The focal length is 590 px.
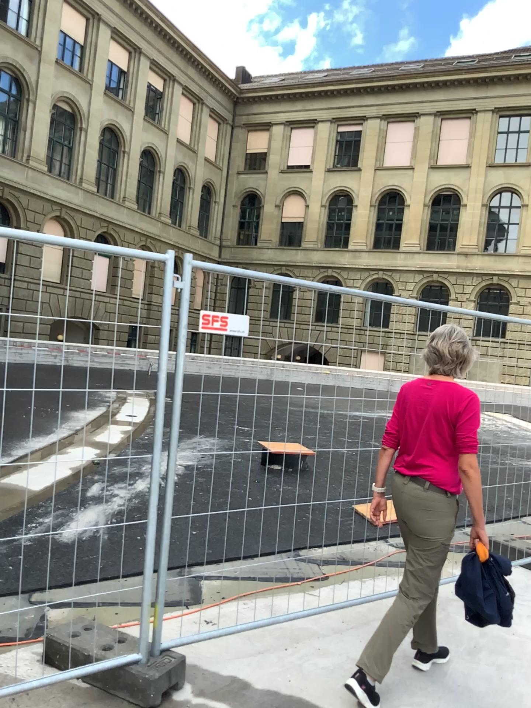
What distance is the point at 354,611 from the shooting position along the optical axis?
3518mm

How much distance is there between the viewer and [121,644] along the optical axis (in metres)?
2.76

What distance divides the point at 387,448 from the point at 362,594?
1.31 metres

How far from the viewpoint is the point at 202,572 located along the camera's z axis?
3.93m

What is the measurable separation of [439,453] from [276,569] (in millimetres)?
1914

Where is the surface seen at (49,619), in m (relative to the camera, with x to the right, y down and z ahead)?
(-1.07, 1.32, 2.90)

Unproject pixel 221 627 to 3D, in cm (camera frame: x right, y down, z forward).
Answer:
(-25, 149, 316)

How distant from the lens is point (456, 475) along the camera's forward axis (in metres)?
2.71

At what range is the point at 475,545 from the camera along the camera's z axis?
8.84 ft

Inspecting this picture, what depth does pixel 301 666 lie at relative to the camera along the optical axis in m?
2.93

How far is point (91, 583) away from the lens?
11.6ft

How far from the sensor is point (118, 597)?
3475 millimetres

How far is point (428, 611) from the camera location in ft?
9.32

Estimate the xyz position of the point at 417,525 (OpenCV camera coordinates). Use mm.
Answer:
(705, 810, 2734)
